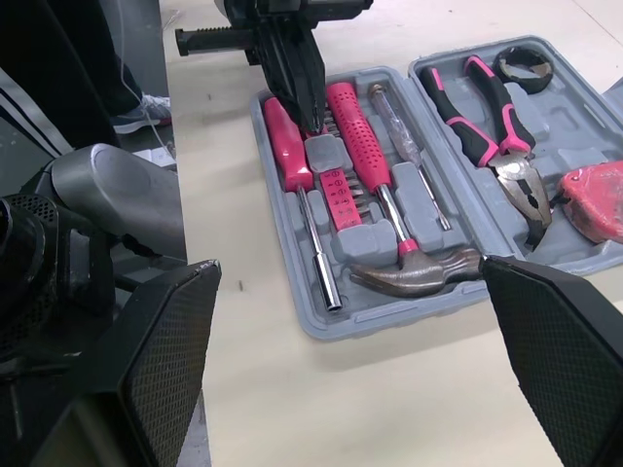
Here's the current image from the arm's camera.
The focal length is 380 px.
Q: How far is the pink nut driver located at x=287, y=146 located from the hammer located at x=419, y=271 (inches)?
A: ~4.8 in.
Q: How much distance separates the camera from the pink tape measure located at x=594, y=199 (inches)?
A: ~9.1 in.
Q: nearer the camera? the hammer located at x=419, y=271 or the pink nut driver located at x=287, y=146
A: The hammer.
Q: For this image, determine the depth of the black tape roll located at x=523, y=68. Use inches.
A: ~12.3 in.
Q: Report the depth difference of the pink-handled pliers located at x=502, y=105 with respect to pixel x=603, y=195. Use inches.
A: ~1.7 in.
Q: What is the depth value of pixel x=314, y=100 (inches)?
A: ~8.8 in.
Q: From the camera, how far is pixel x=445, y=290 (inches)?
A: ~8.5 in.
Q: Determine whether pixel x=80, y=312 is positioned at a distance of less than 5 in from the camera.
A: No.
